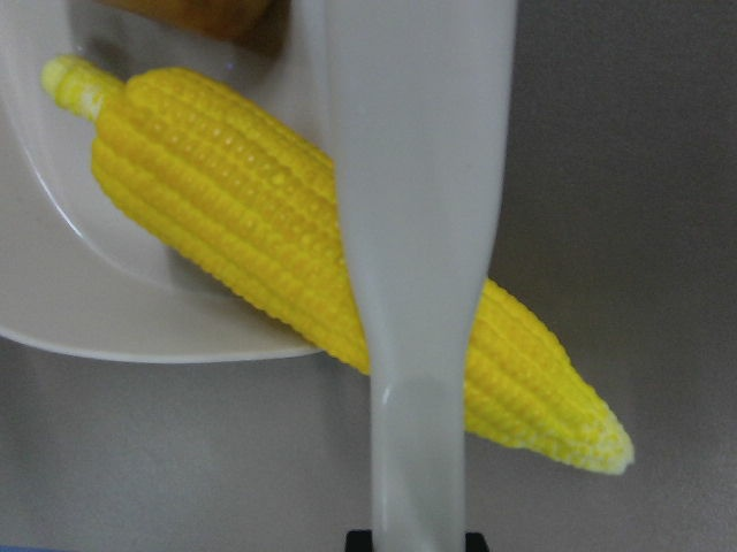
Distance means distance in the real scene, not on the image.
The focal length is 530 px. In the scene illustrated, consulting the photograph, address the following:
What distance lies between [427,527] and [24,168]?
8.32 inches

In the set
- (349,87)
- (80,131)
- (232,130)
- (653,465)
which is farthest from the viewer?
(80,131)

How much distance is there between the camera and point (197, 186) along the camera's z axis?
0.148 meters

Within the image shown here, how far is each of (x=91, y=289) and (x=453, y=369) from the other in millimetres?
154

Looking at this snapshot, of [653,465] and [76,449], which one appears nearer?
[653,465]

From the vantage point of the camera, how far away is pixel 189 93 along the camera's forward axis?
15.1 cm

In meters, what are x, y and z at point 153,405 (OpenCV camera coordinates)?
(-0.099, 0.060, 0.243)

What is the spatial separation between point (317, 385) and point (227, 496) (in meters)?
0.077

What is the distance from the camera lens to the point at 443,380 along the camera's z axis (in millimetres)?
137

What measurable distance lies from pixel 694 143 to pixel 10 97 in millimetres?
256

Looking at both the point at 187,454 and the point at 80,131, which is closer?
the point at 80,131

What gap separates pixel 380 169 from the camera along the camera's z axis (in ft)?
0.420

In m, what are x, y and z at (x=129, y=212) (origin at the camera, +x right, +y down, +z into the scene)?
(-0.073, -0.019, 0.161)

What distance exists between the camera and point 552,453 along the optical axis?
0.534 ft

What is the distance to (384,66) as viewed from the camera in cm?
12.2

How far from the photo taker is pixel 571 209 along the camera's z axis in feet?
0.568

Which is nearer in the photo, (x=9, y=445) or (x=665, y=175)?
(x=665, y=175)

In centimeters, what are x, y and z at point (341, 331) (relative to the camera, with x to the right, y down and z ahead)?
(-0.8, 1.6, 14.7)

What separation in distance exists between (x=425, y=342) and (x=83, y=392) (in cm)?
19.6

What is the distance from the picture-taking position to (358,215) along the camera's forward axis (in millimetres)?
132

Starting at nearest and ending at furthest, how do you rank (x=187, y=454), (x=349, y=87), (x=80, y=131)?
(x=349, y=87)
(x=80, y=131)
(x=187, y=454)

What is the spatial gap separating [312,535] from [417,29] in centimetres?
21.0

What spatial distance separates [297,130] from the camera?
0.191 metres
